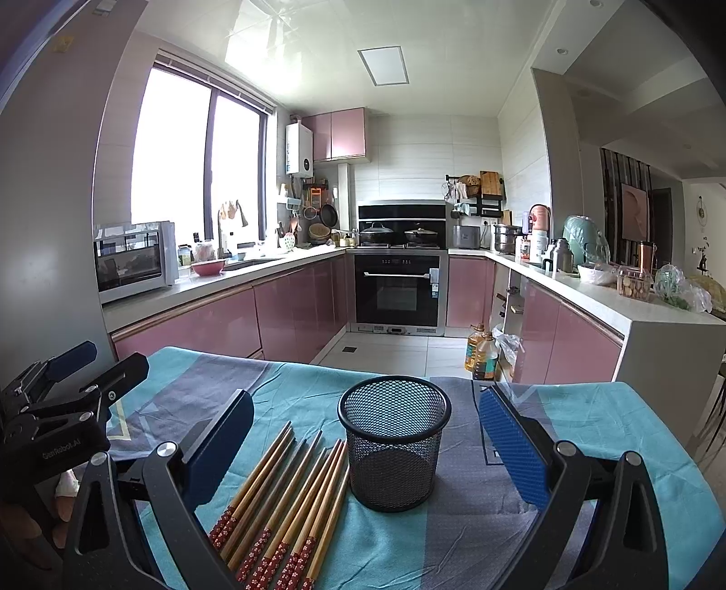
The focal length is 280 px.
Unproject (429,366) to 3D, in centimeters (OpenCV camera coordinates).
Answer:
(46.5, 37.0, 193.3)

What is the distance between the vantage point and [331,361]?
2046mm

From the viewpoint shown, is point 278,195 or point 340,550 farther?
point 278,195

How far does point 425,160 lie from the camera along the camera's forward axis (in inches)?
97.12

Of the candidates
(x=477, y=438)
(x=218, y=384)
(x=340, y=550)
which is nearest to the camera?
(x=340, y=550)

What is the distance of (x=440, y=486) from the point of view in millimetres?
214

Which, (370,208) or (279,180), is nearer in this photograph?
(279,180)

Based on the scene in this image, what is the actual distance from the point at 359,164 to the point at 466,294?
1.72m

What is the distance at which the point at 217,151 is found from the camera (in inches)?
61.02

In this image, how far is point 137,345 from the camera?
1.883ft

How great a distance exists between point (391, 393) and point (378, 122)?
119.69 inches

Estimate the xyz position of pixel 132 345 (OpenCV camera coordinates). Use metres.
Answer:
(-0.629, 0.084, 0.558)

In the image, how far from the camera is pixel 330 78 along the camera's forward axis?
160.9 centimetres

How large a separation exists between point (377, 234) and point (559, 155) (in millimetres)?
1680

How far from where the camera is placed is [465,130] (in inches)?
89.11

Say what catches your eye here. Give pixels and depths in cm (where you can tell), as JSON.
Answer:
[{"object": "black mesh holder", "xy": [394, 447]}, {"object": "oven", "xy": [397, 291], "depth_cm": 239.7}]

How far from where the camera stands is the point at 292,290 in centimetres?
154.2

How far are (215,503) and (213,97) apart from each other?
2264mm
